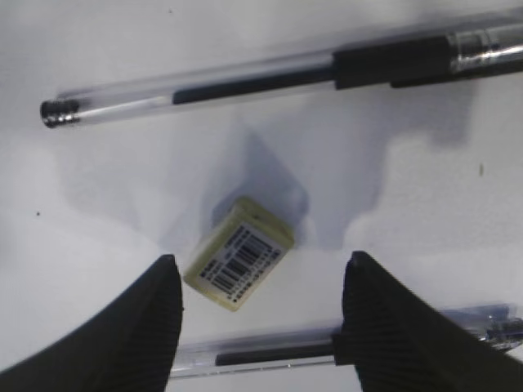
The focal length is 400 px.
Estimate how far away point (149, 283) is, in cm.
9.6
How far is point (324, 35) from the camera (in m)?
0.11
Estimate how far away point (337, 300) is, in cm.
14.5
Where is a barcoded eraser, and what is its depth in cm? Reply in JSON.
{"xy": [249, 242], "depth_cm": 12.3}
